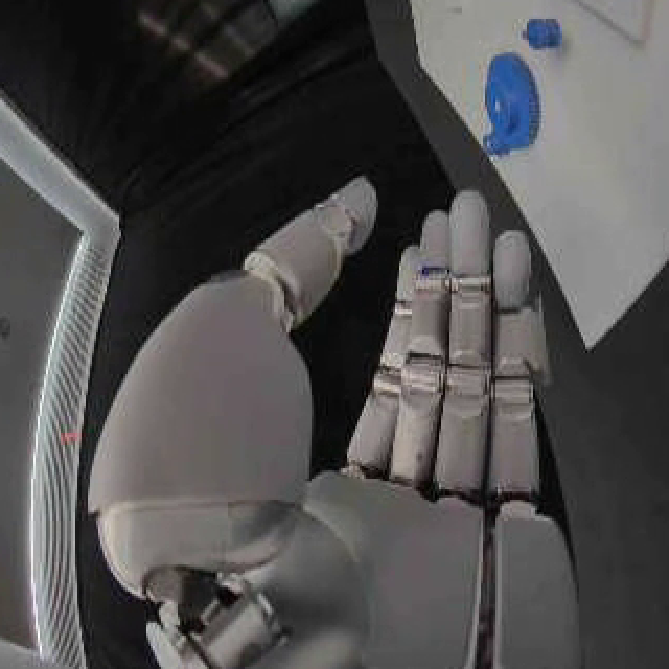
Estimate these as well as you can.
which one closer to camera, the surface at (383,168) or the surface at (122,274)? That's the surface at (383,168).
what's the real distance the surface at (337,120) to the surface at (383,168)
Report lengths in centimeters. Roughly 33.8 cm.
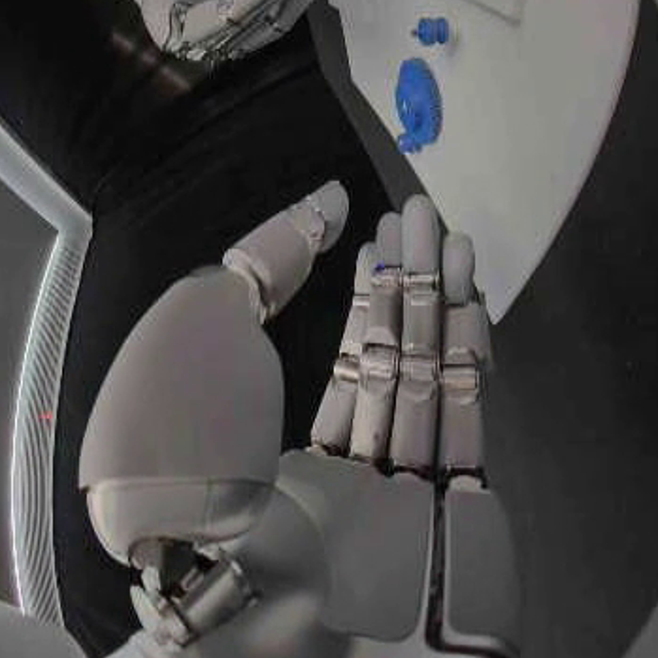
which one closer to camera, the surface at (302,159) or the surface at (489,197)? That's the surface at (489,197).
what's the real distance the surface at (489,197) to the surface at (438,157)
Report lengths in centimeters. Roughly 7.1 cm.
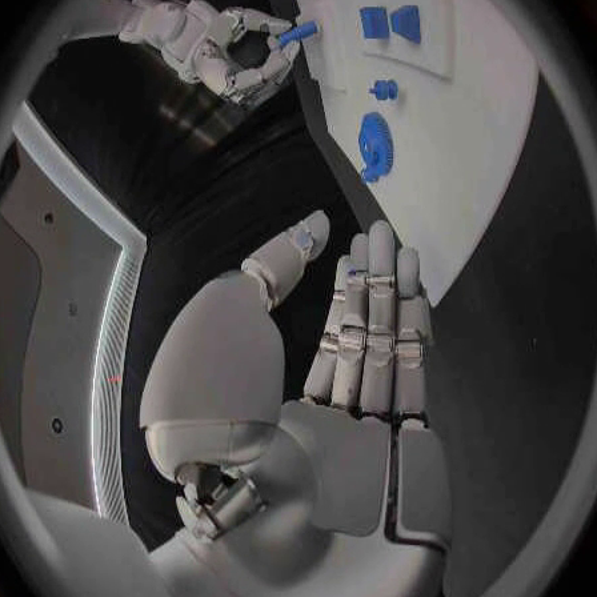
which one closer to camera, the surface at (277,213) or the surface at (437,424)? That's the surface at (437,424).
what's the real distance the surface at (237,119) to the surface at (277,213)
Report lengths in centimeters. Roughly 73.5 cm.
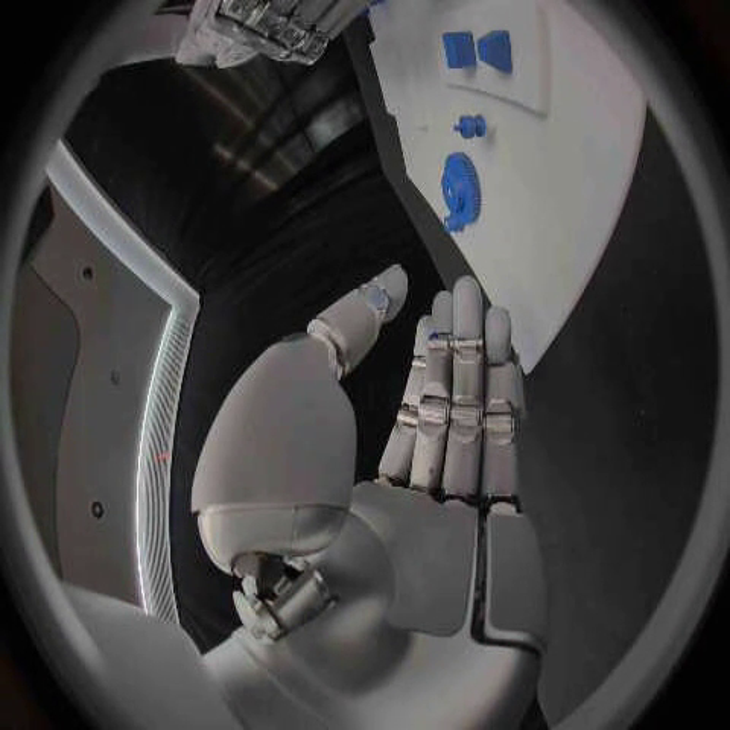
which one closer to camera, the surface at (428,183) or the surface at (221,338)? That's the surface at (428,183).
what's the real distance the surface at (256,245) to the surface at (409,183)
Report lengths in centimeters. Roughly 143.6 cm.
